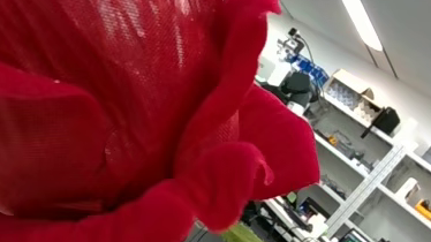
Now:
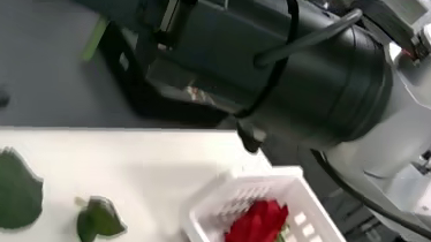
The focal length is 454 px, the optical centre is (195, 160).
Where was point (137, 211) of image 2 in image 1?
out of view
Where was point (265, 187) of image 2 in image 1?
out of view
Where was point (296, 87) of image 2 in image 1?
moved
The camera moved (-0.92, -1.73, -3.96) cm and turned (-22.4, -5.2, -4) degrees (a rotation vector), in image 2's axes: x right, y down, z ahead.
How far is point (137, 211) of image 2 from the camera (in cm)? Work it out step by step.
In image 1: out of view, so can't triangulate
Depth ≈ 64.7 cm
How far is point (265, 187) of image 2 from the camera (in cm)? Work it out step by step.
In image 1: out of view, so can't triangulate
Depth ≈ 76.6 cm
